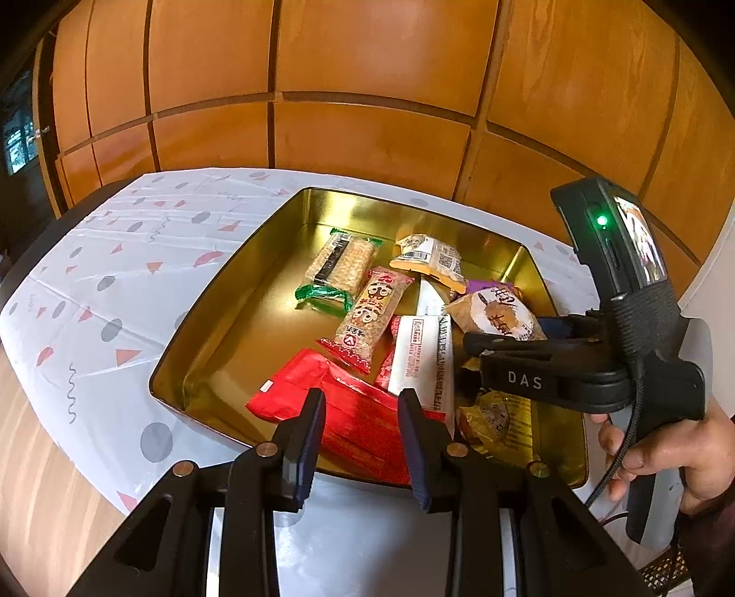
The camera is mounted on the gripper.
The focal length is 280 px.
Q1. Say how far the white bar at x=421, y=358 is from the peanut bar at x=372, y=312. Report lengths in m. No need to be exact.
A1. Approximately 0.05 meters.

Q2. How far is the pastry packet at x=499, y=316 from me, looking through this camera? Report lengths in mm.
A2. About 198 millimeters.

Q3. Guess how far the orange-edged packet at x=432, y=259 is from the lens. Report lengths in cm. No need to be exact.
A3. That's 26 centimeters.

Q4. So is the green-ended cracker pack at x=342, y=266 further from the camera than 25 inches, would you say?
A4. No.

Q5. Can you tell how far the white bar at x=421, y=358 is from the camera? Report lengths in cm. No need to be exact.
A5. I'd estimate 20 centimeters.

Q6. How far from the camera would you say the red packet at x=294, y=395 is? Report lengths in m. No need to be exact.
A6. Estimated at 0.18 meters.

